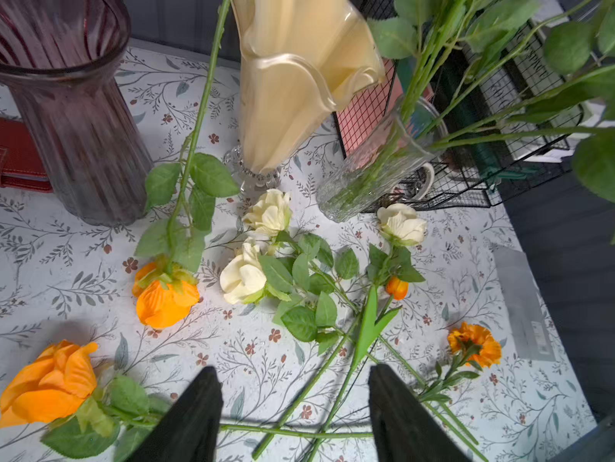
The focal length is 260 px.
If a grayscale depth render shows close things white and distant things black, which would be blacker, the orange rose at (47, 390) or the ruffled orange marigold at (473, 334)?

the ruffled orange marigold

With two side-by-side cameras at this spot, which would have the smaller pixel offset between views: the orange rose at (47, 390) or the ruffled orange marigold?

the ruffled orange marigold

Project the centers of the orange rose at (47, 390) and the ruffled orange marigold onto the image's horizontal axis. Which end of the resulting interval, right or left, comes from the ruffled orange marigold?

right

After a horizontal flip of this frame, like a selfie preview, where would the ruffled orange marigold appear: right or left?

left

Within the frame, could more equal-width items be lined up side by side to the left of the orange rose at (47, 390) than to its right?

no

